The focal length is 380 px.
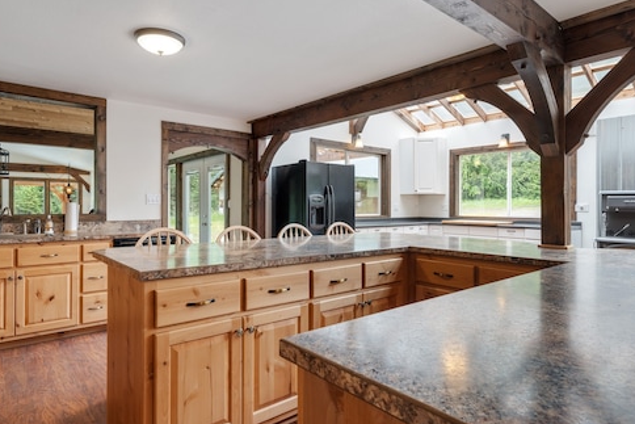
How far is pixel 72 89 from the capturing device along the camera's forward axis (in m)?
3.58

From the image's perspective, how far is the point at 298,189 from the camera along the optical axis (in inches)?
185

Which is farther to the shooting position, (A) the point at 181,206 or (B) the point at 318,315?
(A) the point at 181,206

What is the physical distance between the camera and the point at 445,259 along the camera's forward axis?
249 cm

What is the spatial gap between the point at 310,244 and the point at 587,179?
454cm

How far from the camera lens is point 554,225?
8.70 feet

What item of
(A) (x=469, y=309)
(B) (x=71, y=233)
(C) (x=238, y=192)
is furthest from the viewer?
(C) (x=238, y=192)

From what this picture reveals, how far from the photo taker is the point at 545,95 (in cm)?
240

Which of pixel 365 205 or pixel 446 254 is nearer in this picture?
pixel 446 254

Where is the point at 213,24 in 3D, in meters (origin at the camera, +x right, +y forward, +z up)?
(-0.65, 2.33, 1.18)

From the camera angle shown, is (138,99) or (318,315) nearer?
(318,315)

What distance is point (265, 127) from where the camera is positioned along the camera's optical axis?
4842 millimetres

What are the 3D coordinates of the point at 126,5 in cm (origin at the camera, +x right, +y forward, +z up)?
(-108, 207, 116)

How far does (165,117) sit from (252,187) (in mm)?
1395

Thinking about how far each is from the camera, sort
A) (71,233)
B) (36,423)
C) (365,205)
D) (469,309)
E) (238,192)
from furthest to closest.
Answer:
(365,205) → (238,192) → (71,233) → (36,423) → (469,309)

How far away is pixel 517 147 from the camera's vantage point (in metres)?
6.01

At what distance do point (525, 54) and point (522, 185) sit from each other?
4.42 meters

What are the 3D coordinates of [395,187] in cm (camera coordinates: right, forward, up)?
(135, 677, 44)

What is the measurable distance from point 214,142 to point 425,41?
297 cm

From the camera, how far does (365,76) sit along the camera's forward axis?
11.2ft

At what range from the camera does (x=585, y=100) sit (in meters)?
2.46

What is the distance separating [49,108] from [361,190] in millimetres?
4511

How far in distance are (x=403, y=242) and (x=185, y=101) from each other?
9.22 ft
